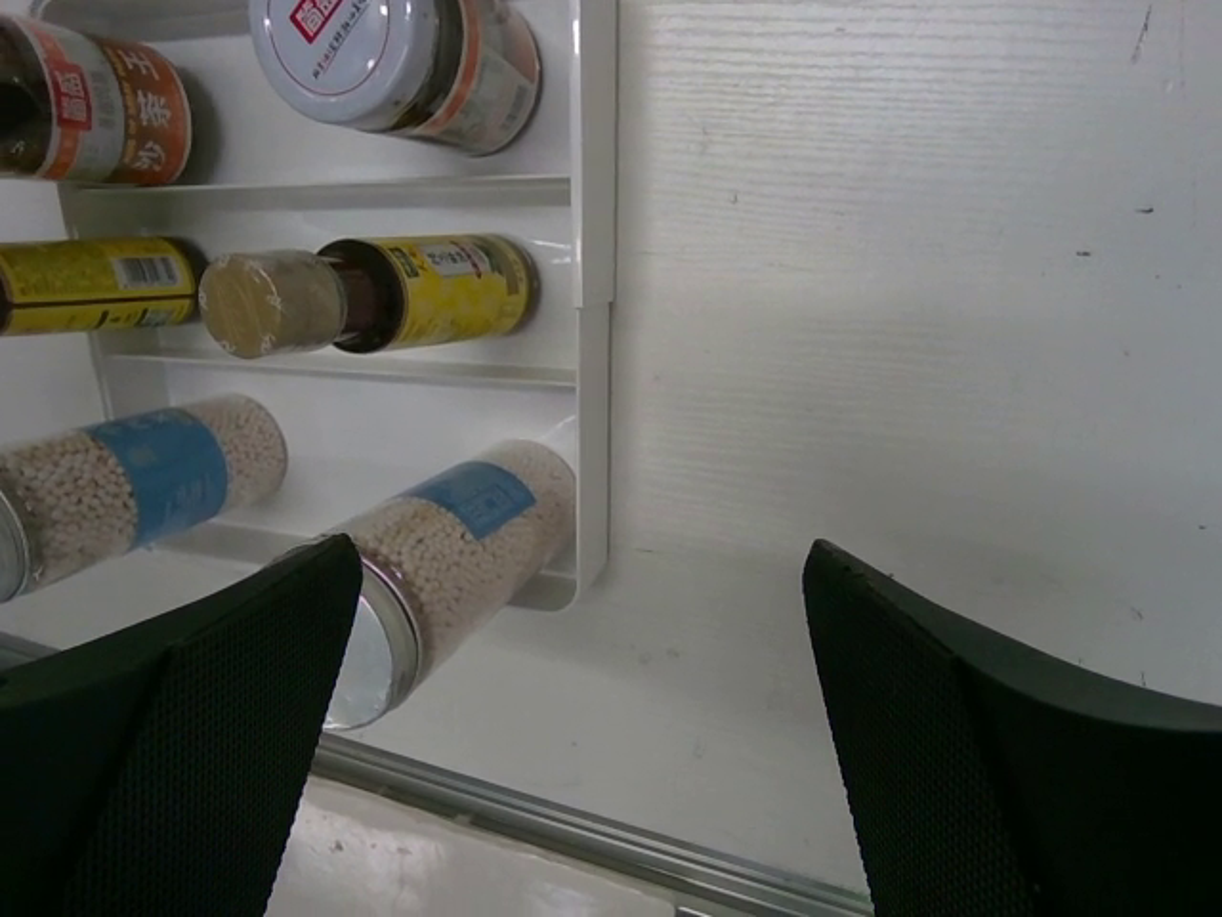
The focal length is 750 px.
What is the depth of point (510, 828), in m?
0.425
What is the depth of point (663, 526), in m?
0.344
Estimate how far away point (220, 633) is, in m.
0.096
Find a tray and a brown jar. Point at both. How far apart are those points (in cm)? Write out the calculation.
Tray: at (277, 180), depth ~ 35.8 cm
Brown jar: at (100, 285), depth ~ 32.7 cm
Gap in the image plane ~ 8.7 cm
Depth gap = 35.8 - 32.7 = 3.1 cm
Distance = sqrt(gap in the image plane**2 + depth gap**2) = sqrt(8.7**2 + 3.1**2) = 9.2 cm
